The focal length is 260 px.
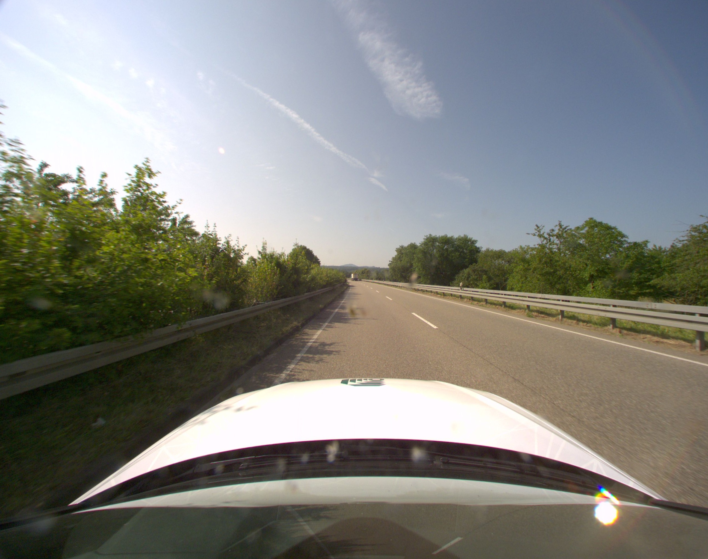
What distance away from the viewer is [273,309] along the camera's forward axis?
9184 mm

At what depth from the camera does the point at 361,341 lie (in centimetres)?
668

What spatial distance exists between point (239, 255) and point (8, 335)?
4.99m

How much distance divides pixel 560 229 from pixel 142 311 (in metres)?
38.6

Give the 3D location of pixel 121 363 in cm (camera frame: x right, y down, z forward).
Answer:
(-303, 108, 338)

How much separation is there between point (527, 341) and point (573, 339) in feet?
4.27

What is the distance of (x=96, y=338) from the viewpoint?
8.57ft

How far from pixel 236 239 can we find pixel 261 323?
2410mm

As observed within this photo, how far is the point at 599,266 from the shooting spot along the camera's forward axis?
1272 inches

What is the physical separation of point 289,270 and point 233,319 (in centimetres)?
468

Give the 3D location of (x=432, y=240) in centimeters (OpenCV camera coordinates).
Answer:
(2015, -1021, 7247)

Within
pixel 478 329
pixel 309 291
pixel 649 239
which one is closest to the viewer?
pixel 478 329

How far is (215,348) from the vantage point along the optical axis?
16.9 ft

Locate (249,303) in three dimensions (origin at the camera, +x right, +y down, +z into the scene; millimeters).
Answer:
(-3051, 692, 7384)

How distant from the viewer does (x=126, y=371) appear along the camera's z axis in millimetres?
3532

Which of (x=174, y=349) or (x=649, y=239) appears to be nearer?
(x=174, y=349)

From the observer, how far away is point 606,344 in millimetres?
6107

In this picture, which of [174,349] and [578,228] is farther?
[578,228]

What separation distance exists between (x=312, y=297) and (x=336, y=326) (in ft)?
24.5

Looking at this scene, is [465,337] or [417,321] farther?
[417,321]

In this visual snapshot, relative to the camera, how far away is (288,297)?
10909mm

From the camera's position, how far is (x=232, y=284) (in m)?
6.59

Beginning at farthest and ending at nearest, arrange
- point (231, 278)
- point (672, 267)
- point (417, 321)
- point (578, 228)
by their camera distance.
point (578, 228) > point (672, 267) > point (417, 321) > point (231, 278)
